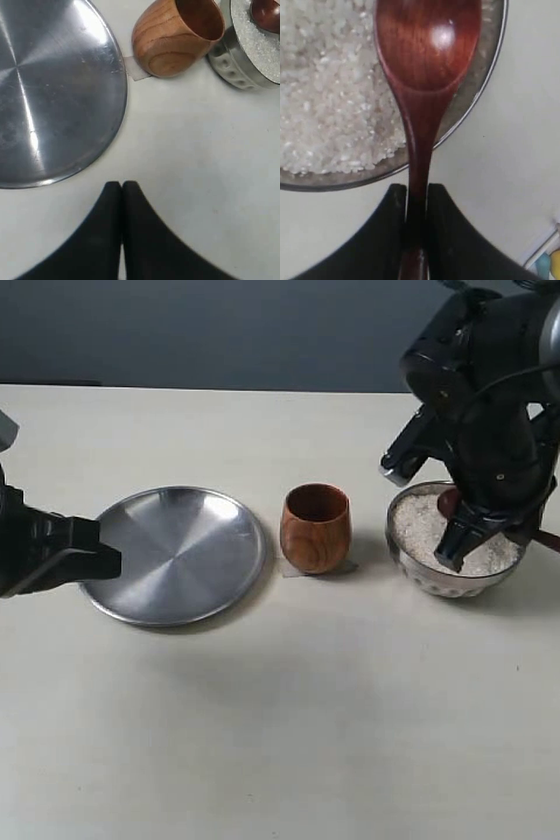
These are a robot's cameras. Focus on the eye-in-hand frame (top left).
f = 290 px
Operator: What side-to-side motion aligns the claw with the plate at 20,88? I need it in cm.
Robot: Left by 8.1 centimetres.
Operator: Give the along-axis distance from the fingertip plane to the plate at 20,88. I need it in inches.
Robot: ~5.0 inches.
